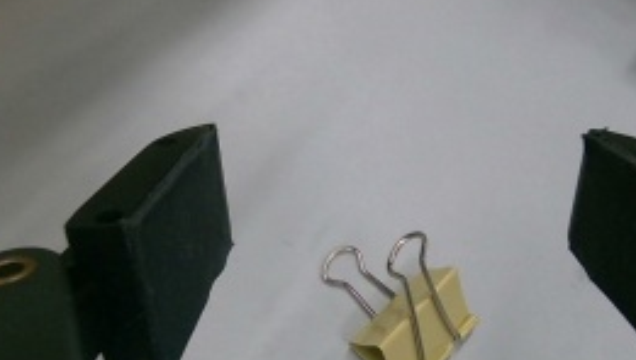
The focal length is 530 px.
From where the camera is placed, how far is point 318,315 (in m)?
0.186

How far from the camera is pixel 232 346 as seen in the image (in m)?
0.175

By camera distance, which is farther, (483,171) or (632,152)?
(483,171)

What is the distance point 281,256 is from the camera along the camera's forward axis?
7.69 inches

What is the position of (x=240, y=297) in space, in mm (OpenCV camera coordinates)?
(-27, 41, 185)

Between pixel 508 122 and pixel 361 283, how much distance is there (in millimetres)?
116

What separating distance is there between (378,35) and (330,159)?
81 millimetres

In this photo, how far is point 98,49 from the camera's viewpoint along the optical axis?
0.229 metres

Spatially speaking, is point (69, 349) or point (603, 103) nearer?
point (69, 349)

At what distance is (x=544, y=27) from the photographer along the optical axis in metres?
0.295

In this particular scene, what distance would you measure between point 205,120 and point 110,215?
14.3 centimetres

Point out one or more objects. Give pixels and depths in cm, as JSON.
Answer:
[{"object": "clip", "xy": [410, 327], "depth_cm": 16.9}]

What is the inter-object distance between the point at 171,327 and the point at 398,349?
9.9 centimetres

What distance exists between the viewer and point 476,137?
244mm

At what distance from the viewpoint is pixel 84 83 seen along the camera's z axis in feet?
0.717

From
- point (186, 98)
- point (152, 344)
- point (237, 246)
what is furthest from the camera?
point (186, 98)

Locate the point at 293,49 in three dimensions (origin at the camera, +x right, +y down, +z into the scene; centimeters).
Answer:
(-1.1, -6.0, 24.9)

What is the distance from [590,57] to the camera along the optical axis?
0.956 ft
